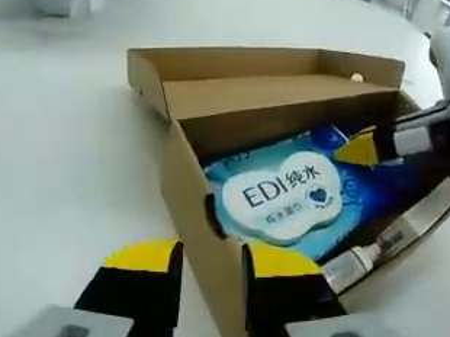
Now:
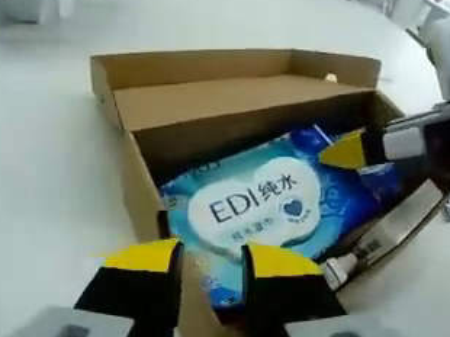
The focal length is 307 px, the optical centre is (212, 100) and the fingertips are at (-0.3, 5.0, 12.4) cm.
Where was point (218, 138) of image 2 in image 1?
[253, 130]
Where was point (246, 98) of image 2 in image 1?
[279, 93]
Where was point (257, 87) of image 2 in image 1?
[289, 84]
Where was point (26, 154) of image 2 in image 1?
[60, 144]
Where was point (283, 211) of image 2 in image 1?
[309, 198]
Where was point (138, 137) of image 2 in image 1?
[184, 125]
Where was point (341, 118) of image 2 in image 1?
[369, 116]
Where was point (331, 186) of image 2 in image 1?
[349, 179]
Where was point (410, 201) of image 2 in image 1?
[431, 196]
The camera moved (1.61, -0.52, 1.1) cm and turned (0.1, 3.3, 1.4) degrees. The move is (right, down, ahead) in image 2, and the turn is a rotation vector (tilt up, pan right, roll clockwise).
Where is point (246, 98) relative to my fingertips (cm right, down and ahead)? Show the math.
Same point in image 1: (279, 93)
Lens distortion: too large to triangulate
Depth ~ 28.5 cm
Right of the camera = (x - centre x) * depth / focal length = (246 - 212) * 28.5 / 307 = 3.2 cm
Down from the camera = (y - centre y) * depth / focal length = (98 - 100) * 28.5 / 307 = -0.2 cm
Offset = (right, down, depth) - fingertips = (3.2, -0.2, 28.5) - (-0.3, 5.0, 12.4) = (3.5, -5.2, 16.1) cm
Between the fingers? no
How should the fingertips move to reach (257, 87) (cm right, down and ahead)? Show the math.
Same point in image 1: (289, 84)
Lens distortion: too large to triangulate
Depth ~ 33.9 cm
Right of the camera = (x - centre x) * depth / focal length = (257 - 212) * 33.9 / 307 = 5.0 cm
Down from the camera = (y - centre y) * depth / focal length = (87 - 100) * 33.9 / 307 = -1.4 cm
Offset = (right, down, depth) - fingertips = (5.0, -1.4, 33.9) - (-0.3, 5.0, 12.4) = (5.3, -6.4, 21.5) cm
Between the fingers? no
